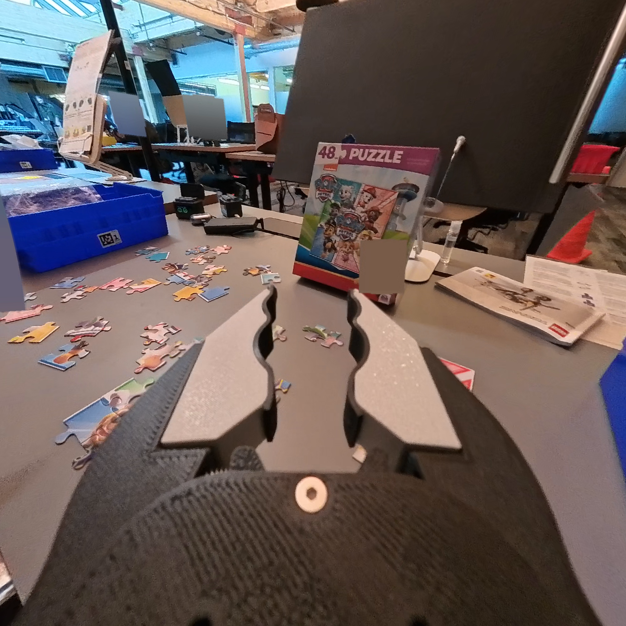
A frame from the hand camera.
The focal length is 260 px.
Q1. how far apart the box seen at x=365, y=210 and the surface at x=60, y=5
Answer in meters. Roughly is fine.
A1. They're about 7.95 m apart.

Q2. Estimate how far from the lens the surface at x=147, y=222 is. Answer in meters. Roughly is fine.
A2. Somewhere near 0.61 m.

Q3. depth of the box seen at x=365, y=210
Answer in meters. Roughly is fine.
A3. 0.39 m.

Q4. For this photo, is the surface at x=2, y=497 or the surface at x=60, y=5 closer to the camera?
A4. The surface at x=2, y=497, it seems.

